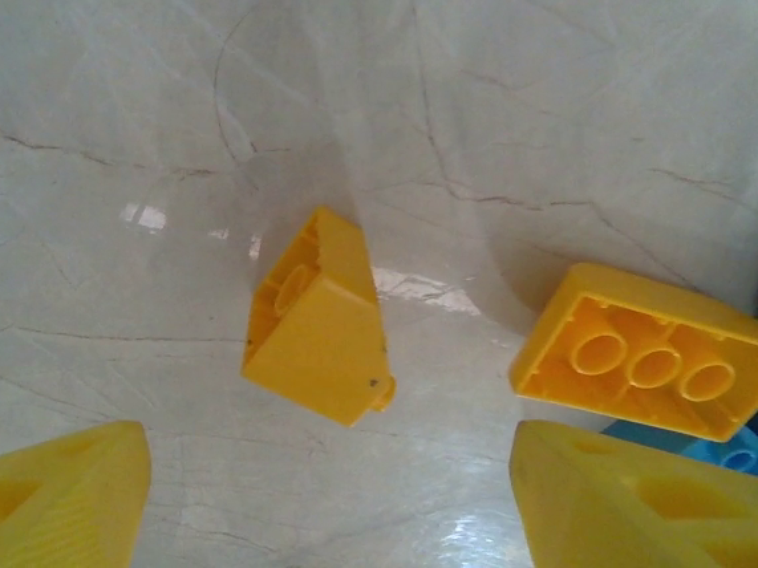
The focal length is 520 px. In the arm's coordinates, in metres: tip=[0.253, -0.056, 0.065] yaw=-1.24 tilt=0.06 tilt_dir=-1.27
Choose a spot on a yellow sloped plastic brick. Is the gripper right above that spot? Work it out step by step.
Yellow sloped plastic brick: at (313, 316)
Spot straight below the gripper: (323, 381)
Offset right in the image ≈ -0.002 m
Offset up in the image ≈ 0.016 m
Image right, in the arm's axes = (cos(yaw), sin(yaw)) = (cos(-1.24), sin(-1.24)) = (0.325, -0.946)
Image up, in the arm's axes = (-sin(yaw), cos(yaw)) = (0.946, 0.325)
Move = offset right · image right + offset up · image up = -0.002 · (0.325, -0.946) + 0.016 · (0.946, 0.325) = (0.014, 0.007) m
Target = tip + move = (0.253, -0.056) + (0.014, 0.007) = (0.267, -0.049) m
Length of the move = √(0.014² + 0.007²) = 0.016 m
Lined up (within 0.02 m)? 0.016 < 0.02, so yes
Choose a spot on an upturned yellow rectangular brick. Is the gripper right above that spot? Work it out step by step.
Upturned yellow rectangular brick: at (640, 352)
Spot straight below the gripper: (323, 381)
Offset right in the image ≈ 0.075 m
Offset up in the image ≈ -0.004 m
Image right, in the arm's axes = (cos(yaw), sin(yaw)) = (cos(-1.24), sin(-1.24)) = (0.325, -0.946)
Image up, in the arm's axes = (-sin(yaw), cos(yaw)) = (0.946, 0.325)
Move = offset right · image right + offset up · image up = 0.075 · (0.325, -0.946) + (-0.004) · (0.946, 0.325) = (0.021, -0.072) m
Target = tip + move = (0.253, -0.056) + (0.021, -0.072) = (0.274, -0.128) m
Length of the move = √(0.021² + (-0.072)²) = 0.075 m
Lined up (within 0.02 m)? 0.075 ≥ 0.02, so no
